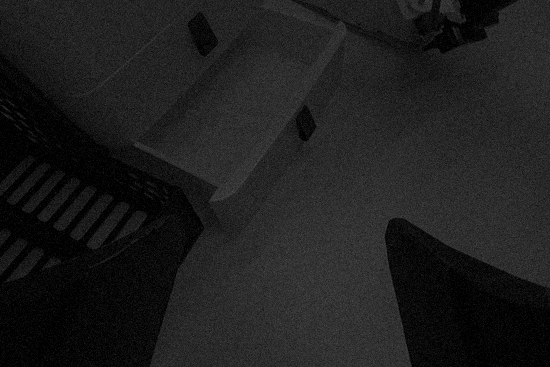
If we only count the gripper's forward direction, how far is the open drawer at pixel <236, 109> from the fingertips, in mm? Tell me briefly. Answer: The open drawer at pixel <236, 109>: 292 mm.
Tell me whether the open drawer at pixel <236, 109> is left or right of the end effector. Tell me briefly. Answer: Easy: left.
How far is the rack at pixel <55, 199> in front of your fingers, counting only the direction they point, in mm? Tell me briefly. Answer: The rack at pixel <55, 199> is 165 mm ahead.
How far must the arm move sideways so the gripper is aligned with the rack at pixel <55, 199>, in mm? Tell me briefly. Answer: That's 264 mm to the left.
